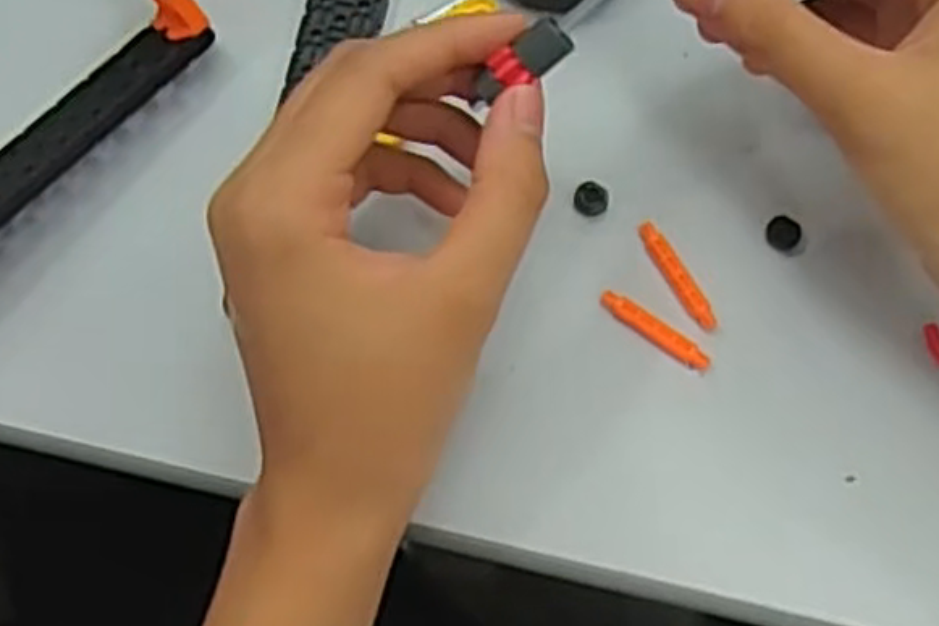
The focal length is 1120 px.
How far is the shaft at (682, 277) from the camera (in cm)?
33.9
